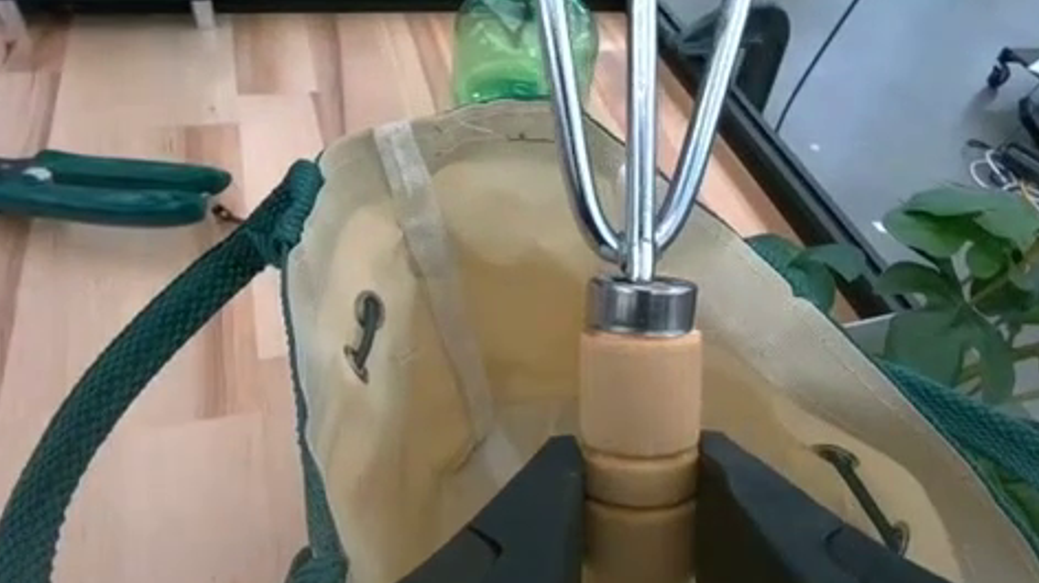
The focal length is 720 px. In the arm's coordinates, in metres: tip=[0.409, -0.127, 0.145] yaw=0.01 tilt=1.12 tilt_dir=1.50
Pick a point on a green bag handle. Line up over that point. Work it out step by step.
Green bag handle: pixel (260, 243)
Spot straight below the gripper: (636, 463)
Gap right in the image ≈ -0.078 m
Gap up in the image ≈ 0.066 m
Image right, in the arm's axes = (cos(yaw), sin(yaw)) = (cos(0.01), sin(0.01)) = (1.000, 0.010)
Image up, in the arm's axes = (-sin(yaw), cos(yaw)) = (-0.010, 1.000)
Move = gap right × image right + gap up × image up = -0.078 × (1.000, 0.010) + 0.066 × (-0.010, 1.000) = (-0.079, 0.065) m
Target = tip + move = (0.409, -0.127) + (-0.079, 0.065) = (0.330, -0.062) m
Length of the move = √((-0.079)² + 0.065²) = 0.102 m
Lined up before the move (within 0.02 m)? 0.102 ≥ 0.02, so no
